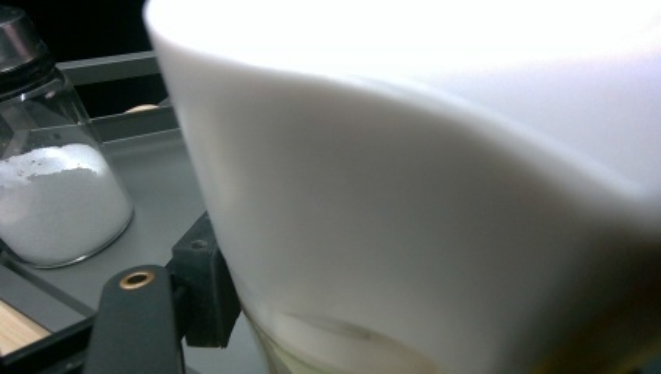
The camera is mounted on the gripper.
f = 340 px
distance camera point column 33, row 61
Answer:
Maybe 5.5 inches.
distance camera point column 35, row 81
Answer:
Maybe 5.5 inches.
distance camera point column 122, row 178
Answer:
Maybe 9.7 inches.
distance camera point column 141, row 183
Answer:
Maybe 9.6 inches.
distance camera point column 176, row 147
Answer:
Maybe 11.1 inches.
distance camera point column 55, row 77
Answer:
Maybe 5.9 inches.
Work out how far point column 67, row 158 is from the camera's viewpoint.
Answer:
Point column 67, row 158 sits about 6.4 inches away.
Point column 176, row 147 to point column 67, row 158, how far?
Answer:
About 4.7 inches, straight-line.
